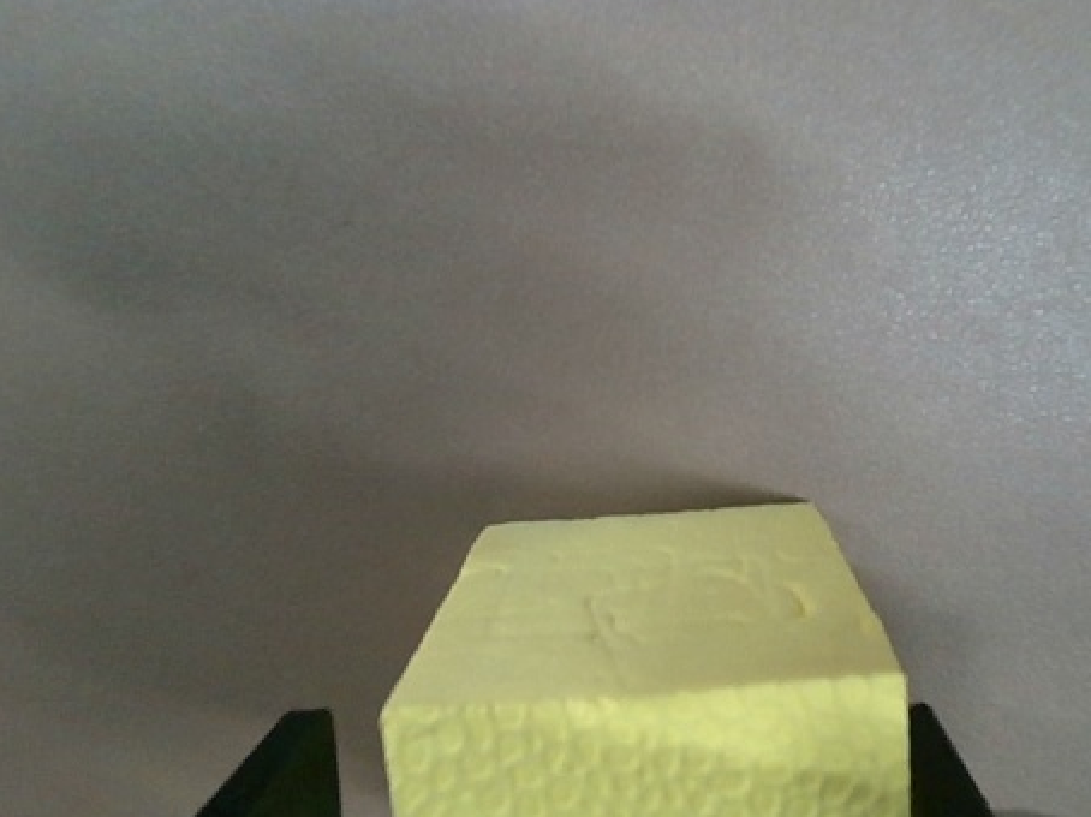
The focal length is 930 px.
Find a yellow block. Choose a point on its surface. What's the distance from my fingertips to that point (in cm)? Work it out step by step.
Where the fingertips would meet: at (612, 719), depth: about 16.4 cm
Yellow block: at (645, 724), depth: about 10.2 cm
Forward = object depth - fingertip depth = 10.2 - 16.4 = -6.2 cm
Right of the fingertips: about 0.8 cm
Down from the fingertips: about -2.2 cm
Distance = sqrt(forward^2 + right^2 + down^2) = sqrt((-6.2)^2 + 0.8^2 + (-2.2)^2) = 6.6 cm
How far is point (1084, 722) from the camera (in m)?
0.17
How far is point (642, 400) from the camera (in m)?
0.16
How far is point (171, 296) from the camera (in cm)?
15.5
